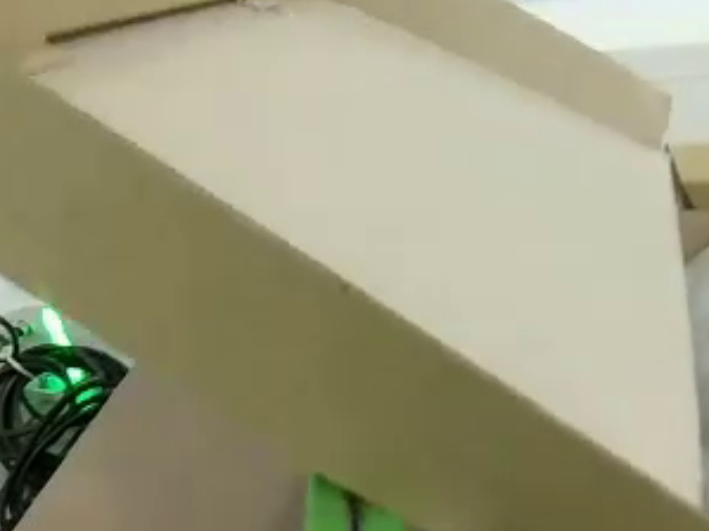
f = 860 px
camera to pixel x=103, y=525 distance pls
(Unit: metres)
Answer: 0.410 metres
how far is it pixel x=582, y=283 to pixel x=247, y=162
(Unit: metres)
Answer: 0.105 metres
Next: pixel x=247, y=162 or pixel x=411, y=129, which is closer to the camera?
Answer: Pixel x=247, y=162
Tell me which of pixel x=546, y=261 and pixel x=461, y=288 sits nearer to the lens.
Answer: Pixel x=461, y=288
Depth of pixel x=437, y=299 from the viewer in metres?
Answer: 0.209 metres
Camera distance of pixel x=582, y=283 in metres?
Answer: 0.252 metres
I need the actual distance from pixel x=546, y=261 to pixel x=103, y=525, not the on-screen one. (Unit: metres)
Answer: 0.276 metres
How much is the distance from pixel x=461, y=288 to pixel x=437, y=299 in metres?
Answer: 0.013 metres
